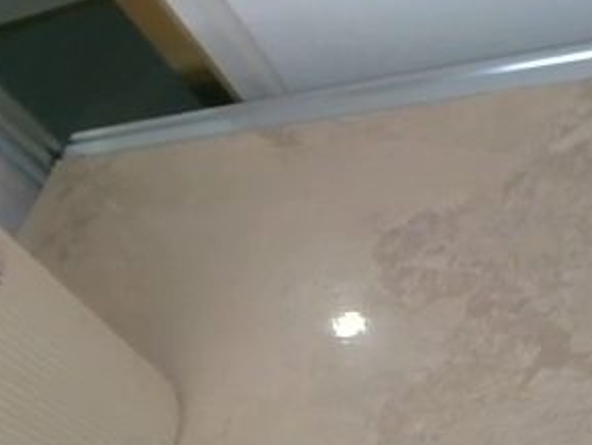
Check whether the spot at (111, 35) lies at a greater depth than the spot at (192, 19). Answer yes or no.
Yes
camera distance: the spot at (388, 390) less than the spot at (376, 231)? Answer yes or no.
Yes
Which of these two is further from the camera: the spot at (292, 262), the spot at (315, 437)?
The spot at (292, 262)
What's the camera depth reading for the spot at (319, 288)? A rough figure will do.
614mm
